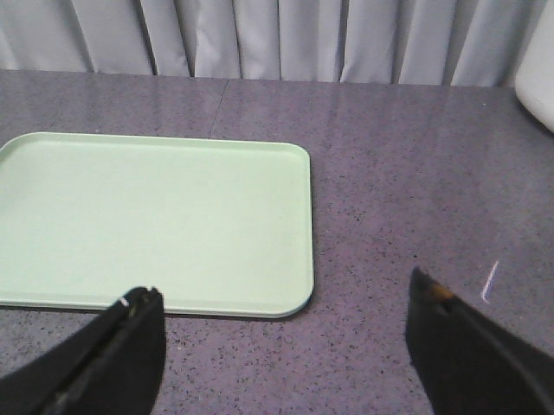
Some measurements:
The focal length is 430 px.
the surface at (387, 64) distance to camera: 70.2 centimetres.
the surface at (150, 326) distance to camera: 10.5 centimetres.
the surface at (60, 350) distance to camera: 8.2 centimetres.
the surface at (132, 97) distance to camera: 66.5 centimetres.
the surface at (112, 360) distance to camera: 8.6 centimetres.
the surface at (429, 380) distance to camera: 10.2 centimetres.
